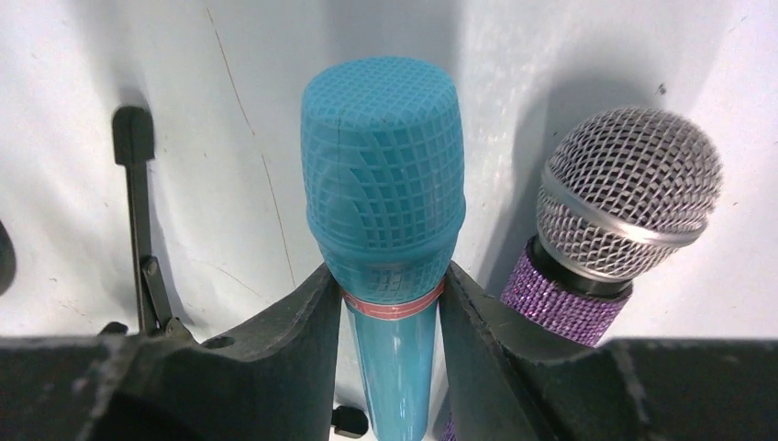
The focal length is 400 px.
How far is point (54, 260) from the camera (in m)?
0.20
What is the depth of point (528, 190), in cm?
16.1
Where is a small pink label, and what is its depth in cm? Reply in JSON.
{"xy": [379, 311], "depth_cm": 11.9}
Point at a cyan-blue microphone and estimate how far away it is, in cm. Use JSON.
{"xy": [382, 121], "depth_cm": 8.2}
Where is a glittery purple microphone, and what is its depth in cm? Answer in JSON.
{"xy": [630, 186], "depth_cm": 11.1}
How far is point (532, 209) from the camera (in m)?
0.17
